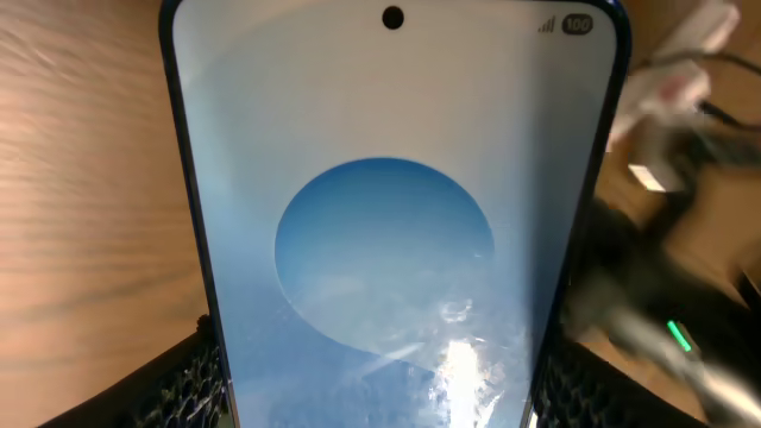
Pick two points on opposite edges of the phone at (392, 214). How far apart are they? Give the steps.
Actual size ≈ 7.6 cm
Edge pixels: (193, 214), (583, 214)
Apparent size = 583 - 193 = 390 px
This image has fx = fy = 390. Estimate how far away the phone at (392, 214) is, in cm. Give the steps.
Depth = focal length * actual size / apparent size = 390 * 7.6 / 390 = 7.6 cm
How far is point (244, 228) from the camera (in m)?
0.077
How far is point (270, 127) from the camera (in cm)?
7.0
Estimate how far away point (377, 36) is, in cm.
6.4
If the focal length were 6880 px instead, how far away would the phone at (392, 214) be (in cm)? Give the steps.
Depth = focal length * actual size / apparent size = 6880 * 7.6 / 390 = 134.1 cm
